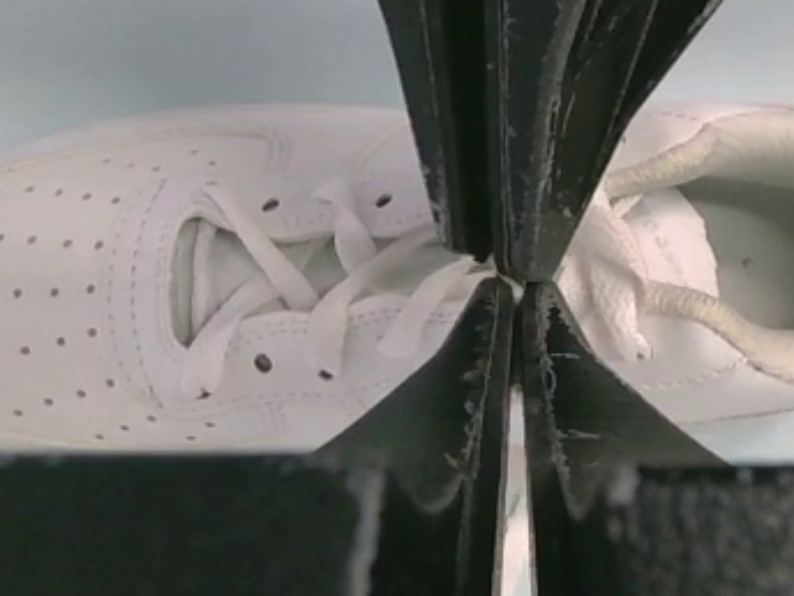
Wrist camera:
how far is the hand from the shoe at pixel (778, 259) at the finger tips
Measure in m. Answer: Estimated at 0.14 m.
